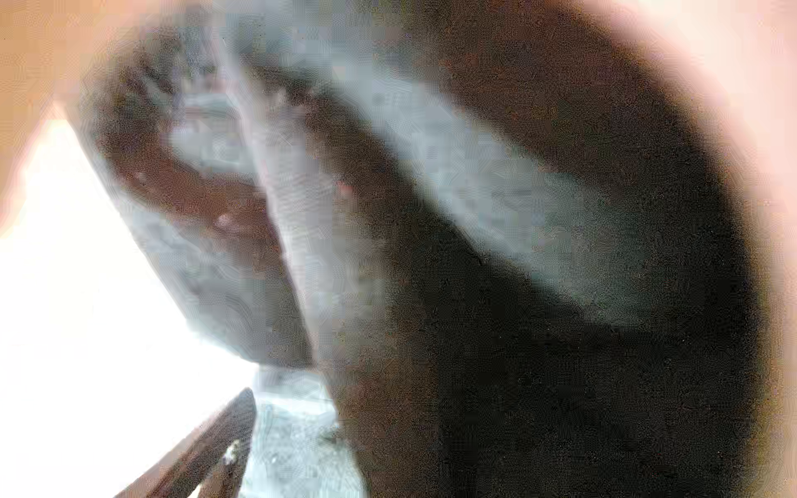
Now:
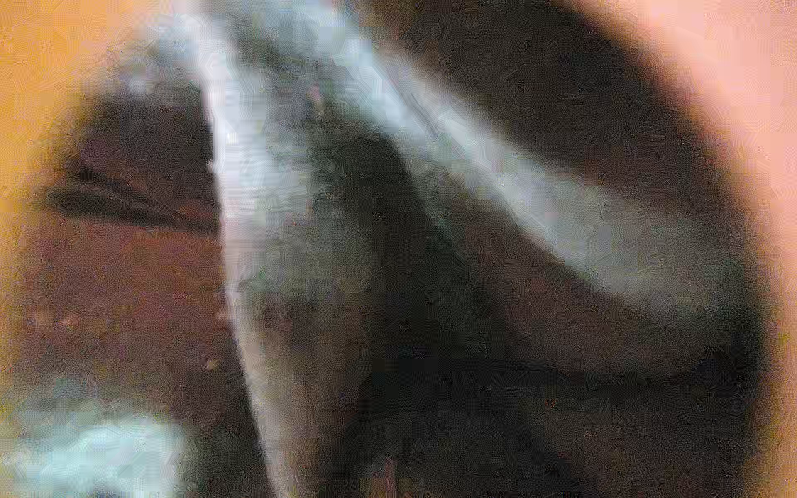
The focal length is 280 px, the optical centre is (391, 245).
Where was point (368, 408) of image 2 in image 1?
moved
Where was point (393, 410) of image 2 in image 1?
moved
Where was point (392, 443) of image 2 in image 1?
moved
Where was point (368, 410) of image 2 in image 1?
moved
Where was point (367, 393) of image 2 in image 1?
moved
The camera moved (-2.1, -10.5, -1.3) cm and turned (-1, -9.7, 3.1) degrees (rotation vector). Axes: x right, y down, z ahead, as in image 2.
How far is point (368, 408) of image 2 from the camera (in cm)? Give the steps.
Match in image 1: it moved, so can't triangulate
Depth by eye ≈ 7.7 cm
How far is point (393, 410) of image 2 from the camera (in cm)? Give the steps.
Match in image 1: it moved, so can't triangulate
Depth by eye ≈ 7.6 cm
